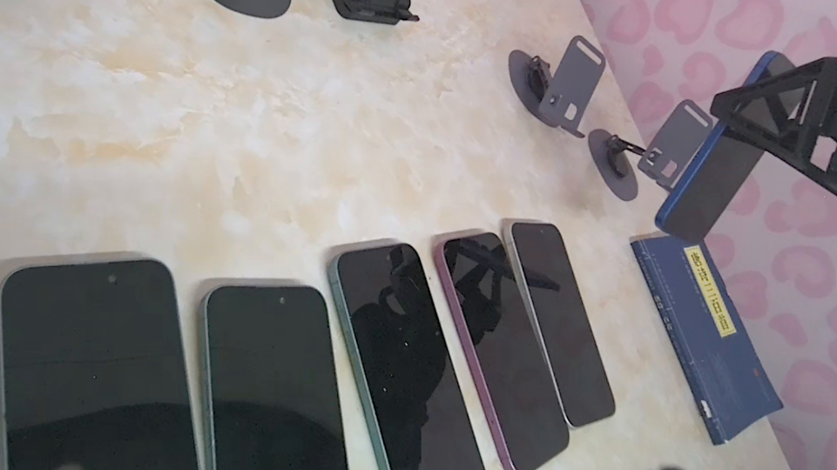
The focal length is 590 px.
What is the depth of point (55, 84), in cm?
29.0
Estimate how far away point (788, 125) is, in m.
0.42
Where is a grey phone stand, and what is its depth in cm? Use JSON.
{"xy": [556, 93], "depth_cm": 57.0}
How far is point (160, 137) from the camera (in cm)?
31.3
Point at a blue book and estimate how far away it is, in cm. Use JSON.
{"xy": [731, 387], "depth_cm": 57.7}
